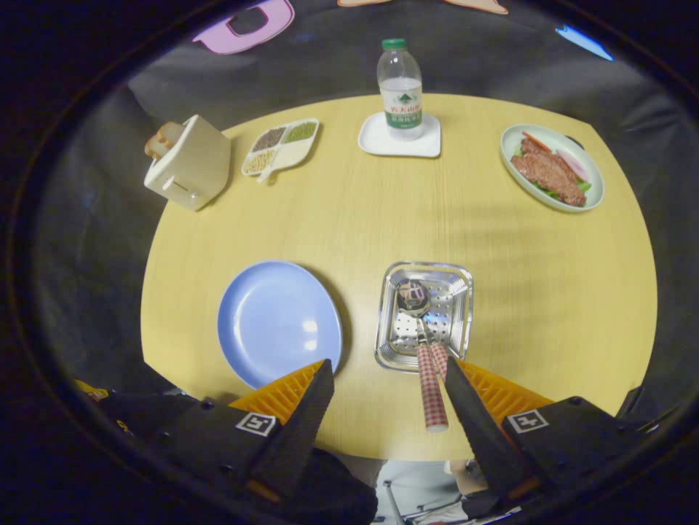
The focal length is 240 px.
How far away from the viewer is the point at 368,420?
25.3cm

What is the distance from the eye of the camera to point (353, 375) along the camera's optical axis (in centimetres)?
27.8

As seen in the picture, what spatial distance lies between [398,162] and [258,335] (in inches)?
14.54

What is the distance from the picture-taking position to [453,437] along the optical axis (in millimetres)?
213

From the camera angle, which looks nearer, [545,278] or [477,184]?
[545,278]

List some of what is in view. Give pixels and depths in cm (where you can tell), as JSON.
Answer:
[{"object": "cream toaster", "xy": [189, 164]}, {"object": "spoon", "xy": [413, 297], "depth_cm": 24.7}, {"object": "shiny perforated metal cutlery holder", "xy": [459, 302]}, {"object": "round blue plate", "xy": [278, 321], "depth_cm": 32.2}, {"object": "water bottle", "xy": [400, 87]}]

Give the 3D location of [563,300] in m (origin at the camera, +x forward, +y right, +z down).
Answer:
(0.218, 0.279, 0.057)

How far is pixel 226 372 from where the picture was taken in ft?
1.09

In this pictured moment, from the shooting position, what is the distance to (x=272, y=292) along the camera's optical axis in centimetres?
33.5

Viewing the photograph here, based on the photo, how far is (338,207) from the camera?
35.1cm

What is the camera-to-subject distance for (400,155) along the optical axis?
345 mm

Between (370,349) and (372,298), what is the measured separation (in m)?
0.08

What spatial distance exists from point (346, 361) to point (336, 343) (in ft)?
0.12

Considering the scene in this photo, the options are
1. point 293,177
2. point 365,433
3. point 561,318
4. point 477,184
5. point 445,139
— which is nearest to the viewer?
point 561,318

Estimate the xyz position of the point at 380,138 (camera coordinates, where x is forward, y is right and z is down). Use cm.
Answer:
(36.0, 4.3, -24.7)

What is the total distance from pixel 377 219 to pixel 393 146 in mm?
153

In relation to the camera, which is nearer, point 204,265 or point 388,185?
point 388,185

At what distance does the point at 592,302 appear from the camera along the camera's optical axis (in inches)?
7.83
